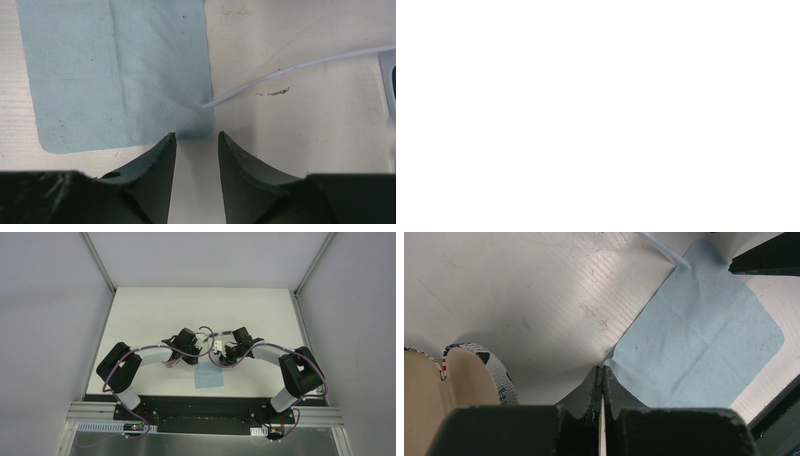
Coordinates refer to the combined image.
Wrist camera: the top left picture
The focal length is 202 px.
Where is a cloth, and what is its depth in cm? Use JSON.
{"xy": [116, 70], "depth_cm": 15.0}
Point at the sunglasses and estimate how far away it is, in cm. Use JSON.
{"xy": [299, 66], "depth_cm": 15.6}
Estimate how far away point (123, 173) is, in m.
0.075
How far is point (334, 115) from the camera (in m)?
0.161
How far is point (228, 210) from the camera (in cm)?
10.0
